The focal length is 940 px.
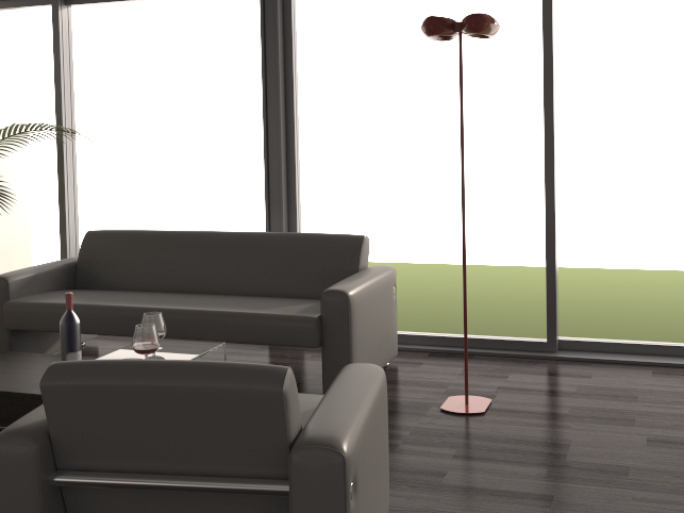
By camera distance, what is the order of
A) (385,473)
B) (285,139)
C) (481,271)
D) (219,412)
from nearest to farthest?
(219,412) → (385,473) → (285,139) → (481,271)

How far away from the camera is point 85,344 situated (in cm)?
590

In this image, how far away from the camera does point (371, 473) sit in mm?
2681

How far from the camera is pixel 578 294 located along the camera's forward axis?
23.7 ft

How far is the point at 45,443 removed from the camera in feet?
8.15

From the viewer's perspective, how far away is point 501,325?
619 centimetres

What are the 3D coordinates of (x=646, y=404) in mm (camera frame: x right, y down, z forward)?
(1394, 675, 4420)

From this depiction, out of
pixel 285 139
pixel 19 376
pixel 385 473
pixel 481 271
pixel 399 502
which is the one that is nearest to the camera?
pixel 385 473

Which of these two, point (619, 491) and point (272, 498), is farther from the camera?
point (619, 491)

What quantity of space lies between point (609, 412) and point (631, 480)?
0.82 meters

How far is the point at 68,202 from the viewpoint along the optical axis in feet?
20.8

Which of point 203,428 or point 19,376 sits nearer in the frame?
point 203,428

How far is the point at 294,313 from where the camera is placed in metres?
4.57

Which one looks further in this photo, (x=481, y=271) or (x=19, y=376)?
(x=481, y=271)

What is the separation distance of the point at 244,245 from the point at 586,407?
2.06 m

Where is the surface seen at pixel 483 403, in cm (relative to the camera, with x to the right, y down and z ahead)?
(65, 68, 445)

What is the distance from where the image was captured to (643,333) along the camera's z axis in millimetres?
5860

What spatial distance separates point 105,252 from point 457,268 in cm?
387

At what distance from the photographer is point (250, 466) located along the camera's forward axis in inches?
96.0

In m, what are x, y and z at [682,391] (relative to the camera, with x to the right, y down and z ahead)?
(1.63, 0.64, 4.63)

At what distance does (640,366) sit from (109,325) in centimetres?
279

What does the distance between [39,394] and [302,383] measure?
1.45 meters

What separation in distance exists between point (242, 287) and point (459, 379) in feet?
4.27
